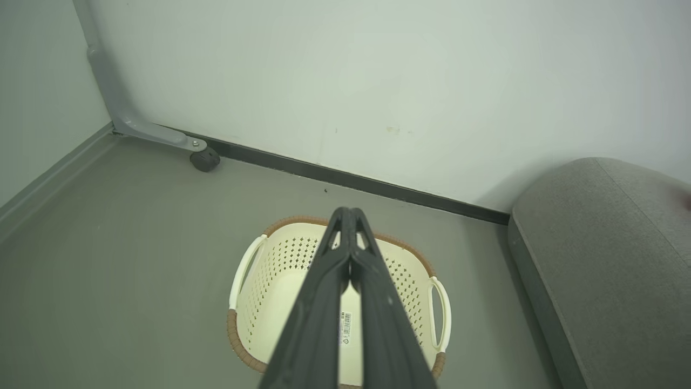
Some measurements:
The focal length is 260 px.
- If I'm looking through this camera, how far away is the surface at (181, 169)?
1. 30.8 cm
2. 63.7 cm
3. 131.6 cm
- 2. 63.7 cm
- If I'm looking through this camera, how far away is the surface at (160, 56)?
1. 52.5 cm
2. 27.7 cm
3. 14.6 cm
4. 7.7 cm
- 1. 52.5 cm
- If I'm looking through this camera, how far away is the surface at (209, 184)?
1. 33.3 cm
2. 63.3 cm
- 2. 63.3 cm
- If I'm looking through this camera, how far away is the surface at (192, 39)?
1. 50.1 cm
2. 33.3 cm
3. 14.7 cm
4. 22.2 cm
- 1. 50.1 cm
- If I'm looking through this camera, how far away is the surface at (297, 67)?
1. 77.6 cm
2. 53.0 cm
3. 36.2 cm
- 2. 53.0 cm
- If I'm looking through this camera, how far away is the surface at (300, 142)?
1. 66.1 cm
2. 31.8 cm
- 1. 66.1 cm
